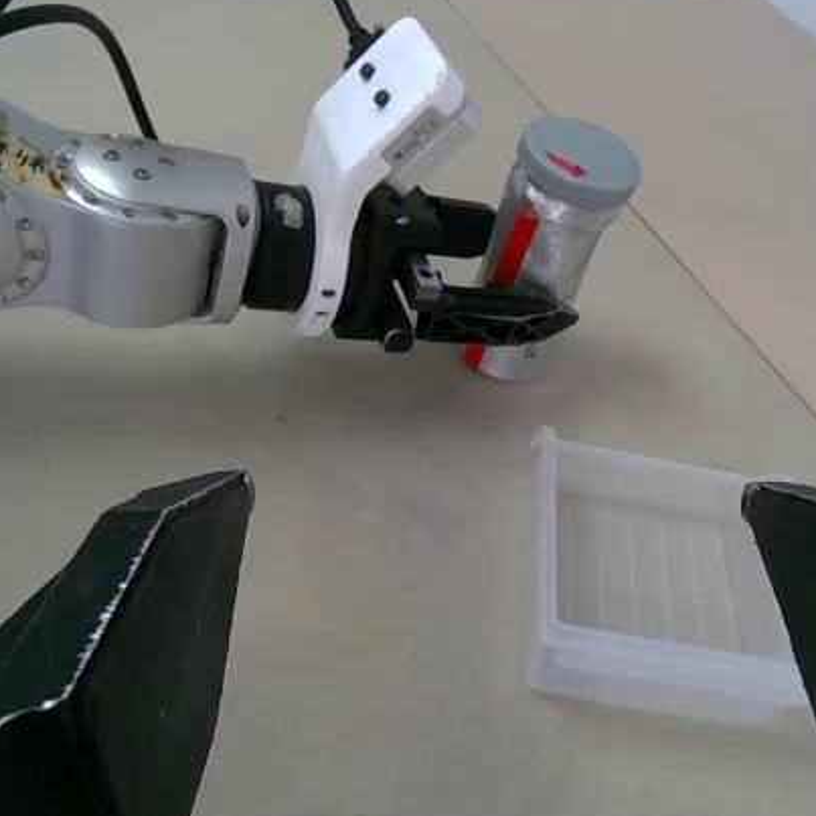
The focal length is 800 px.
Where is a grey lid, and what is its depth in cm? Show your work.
Position in the image: (567, 156)
Edge pixels: (522, 133), (635, 189)
Apparent size = √((635 − 522)² + (189 − 133)²) = 126 px
Actual size ≈ 5.0 cm
Distance from the camera = focal length × actual size ÷ apparent size = 800 × 5.0 ÷ 126 = 31.7 cm
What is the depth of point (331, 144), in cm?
27.6
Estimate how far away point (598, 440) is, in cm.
37.0
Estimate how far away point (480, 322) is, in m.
0.33
